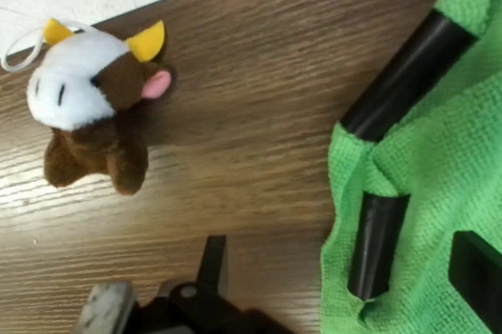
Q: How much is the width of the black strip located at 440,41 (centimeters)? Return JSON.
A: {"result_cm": 1.7}
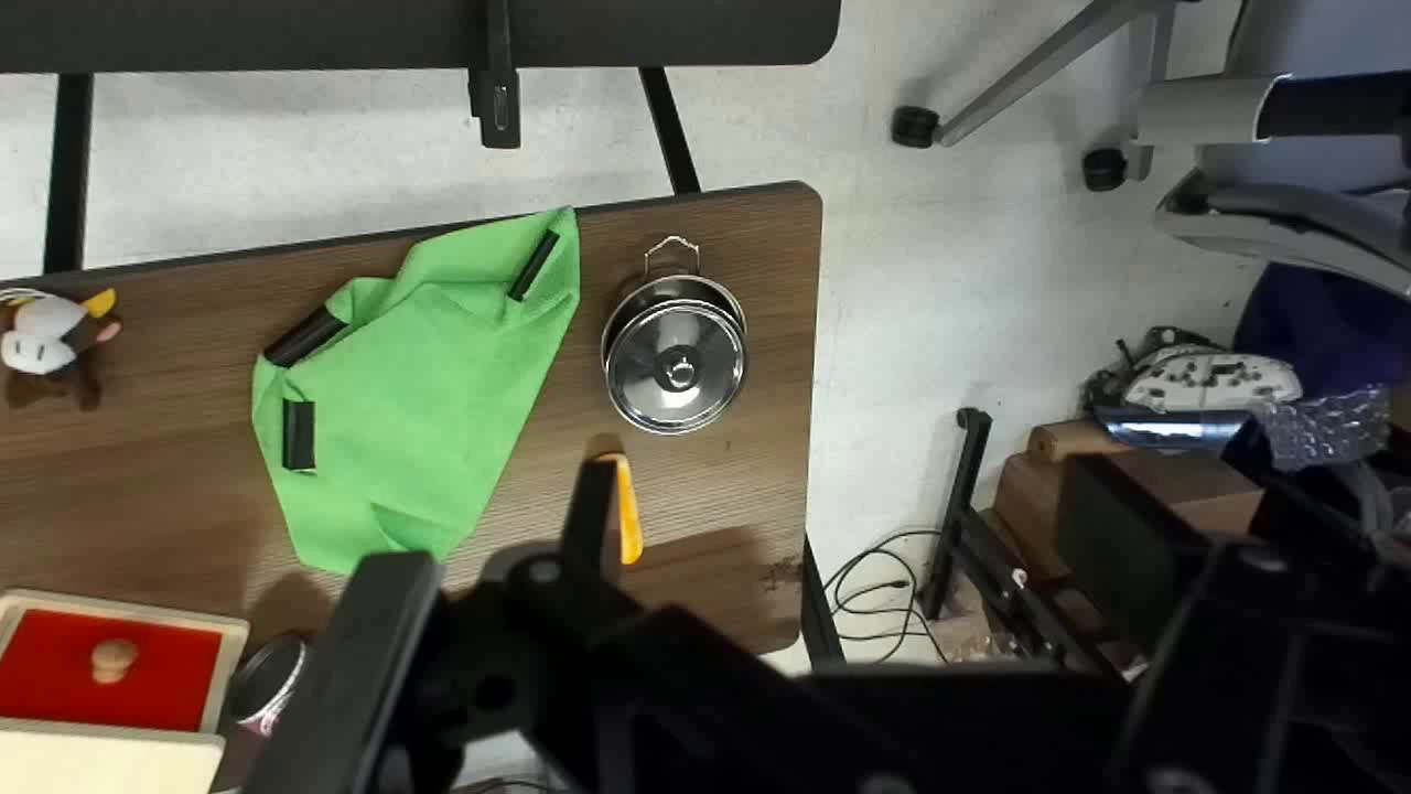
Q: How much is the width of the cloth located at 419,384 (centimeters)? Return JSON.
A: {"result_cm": 18.3}
